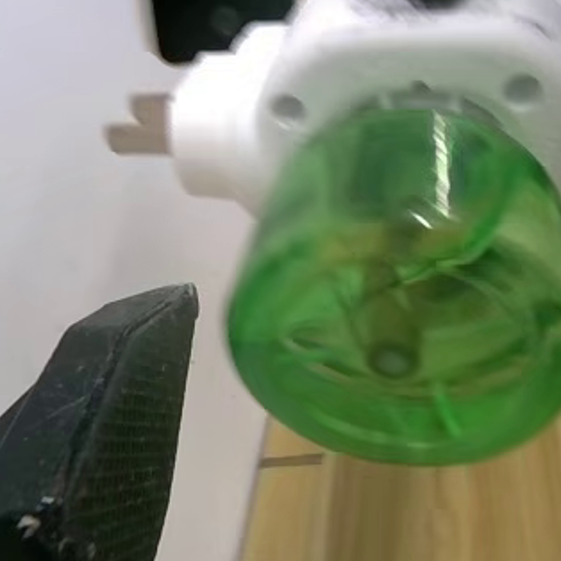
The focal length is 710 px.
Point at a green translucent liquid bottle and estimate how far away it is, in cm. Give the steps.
Position in the image: (408, 327)
Endpoints: (407, 109), (407, 463)
Size in pixels = 463 − 109 = 354 px
Real size ≈ 4.9 cm
Distance from the camera = focal length × real size / size in pixels = 710 × 4.9 / 354 = 9.8 cm
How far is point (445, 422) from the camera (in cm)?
9.2
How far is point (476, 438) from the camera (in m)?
0.092
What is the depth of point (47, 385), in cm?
7.1
